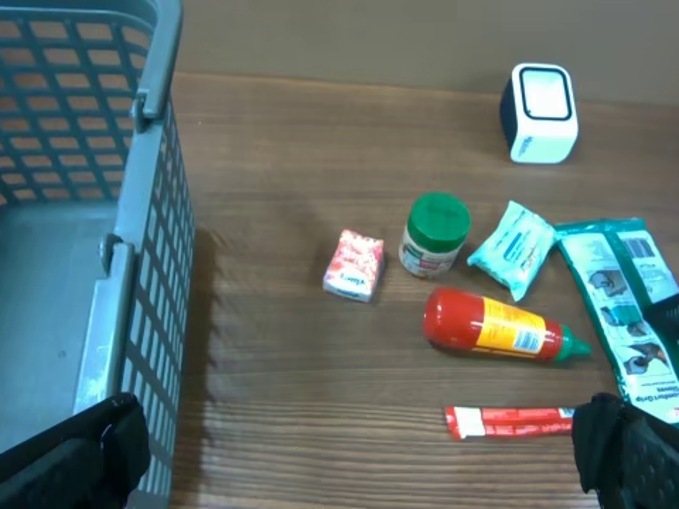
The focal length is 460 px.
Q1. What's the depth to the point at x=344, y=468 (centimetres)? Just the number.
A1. 42.9

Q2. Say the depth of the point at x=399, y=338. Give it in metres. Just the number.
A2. 0.501

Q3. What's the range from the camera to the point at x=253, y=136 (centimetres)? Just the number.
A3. 65.5

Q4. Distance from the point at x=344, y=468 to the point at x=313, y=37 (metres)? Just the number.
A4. 0.575

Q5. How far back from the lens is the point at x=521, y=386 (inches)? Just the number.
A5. 18.8

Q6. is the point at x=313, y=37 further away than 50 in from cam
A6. no

